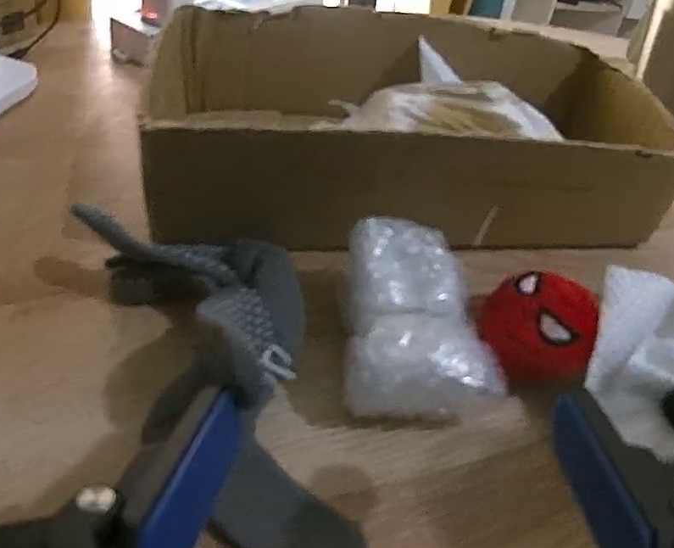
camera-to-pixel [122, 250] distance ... 173 millimeters
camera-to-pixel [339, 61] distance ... 279 millimeters
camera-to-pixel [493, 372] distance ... 170 millimeters
